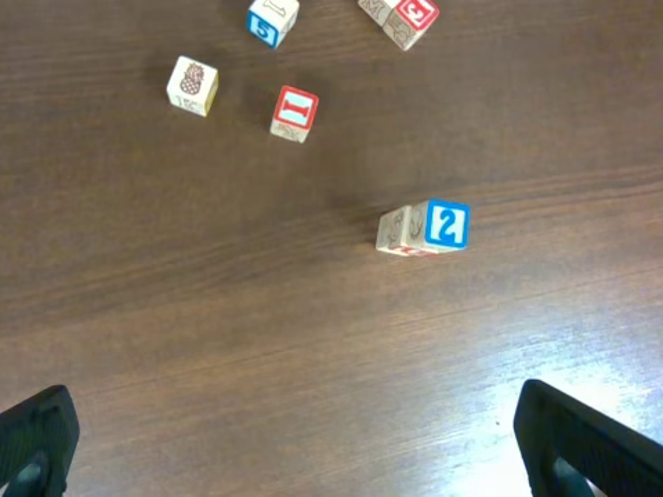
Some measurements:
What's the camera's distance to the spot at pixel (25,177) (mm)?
About 329 millimetres.
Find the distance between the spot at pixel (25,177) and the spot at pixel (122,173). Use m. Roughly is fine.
Somewhere around 0.07 metres.
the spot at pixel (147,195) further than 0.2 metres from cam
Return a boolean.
true
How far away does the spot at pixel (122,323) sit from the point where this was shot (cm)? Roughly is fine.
I'd say 33 centimetres.
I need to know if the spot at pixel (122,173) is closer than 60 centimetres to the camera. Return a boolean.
true
